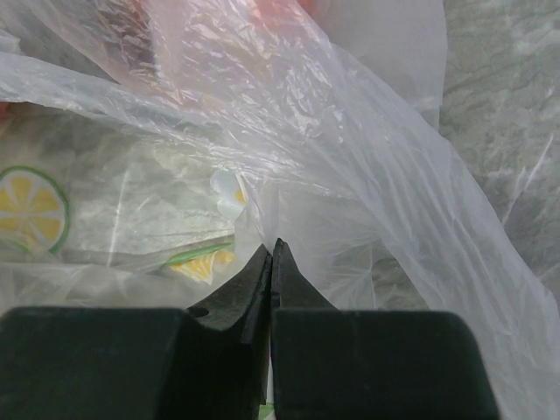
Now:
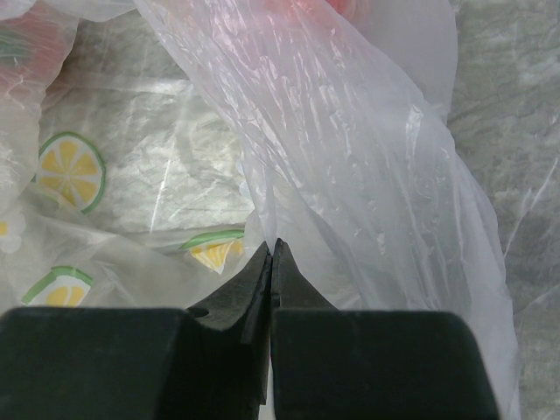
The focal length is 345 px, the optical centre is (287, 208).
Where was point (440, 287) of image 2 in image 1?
[431, 275]
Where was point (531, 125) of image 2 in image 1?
[526, 99]
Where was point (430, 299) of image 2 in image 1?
[421, 288]
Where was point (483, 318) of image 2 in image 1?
[475, 306]
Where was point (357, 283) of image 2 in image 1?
[343, 273]
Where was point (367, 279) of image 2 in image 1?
[353, 269]
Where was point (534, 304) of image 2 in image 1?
[527, 288]
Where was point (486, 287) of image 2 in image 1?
[478, 273]
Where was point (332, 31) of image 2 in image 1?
out of view
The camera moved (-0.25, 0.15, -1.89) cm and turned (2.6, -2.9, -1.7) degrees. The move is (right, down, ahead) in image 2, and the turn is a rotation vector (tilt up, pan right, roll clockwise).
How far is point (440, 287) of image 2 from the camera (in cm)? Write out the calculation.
In image 1: (431, 275)
Lens distortion: small
With the camera's turn undone = (431, 275) rotated by (-2.6, 2.9, 1.7) degrees = (451, 298)
Shift in x = 451 - 440 = 11 px
Pixels from centre = 451 - 287 = 164 px
Depth = (focal length × move right - pixels from centre × move ahead) / shift = (345 × (-0.25) - 164 × (-1.89)) / 11 = (-86.25 - (-309.96)) / 11 = 223.71 / 11 = 20.3 cm
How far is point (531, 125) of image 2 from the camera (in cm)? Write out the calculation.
In image 1: (526, 99)
Lens distortion: small
With the camera's turn undone = (526, 99) rotated by (-2.6, 2.9, 1.7) degrees = (552, 120)
Shift in x = 552 - 531 = 21 px
Pixels from centre = 552 - 287 = 265 px
Depth = (focal length × move right - pixels from centre × move ahead) / shift = (345 × (-0.25) - 265 × (-1.89)) / 21 = (-86.25 - (-500.85)) / 21 = 414.6 / 21 = 19.7 cm
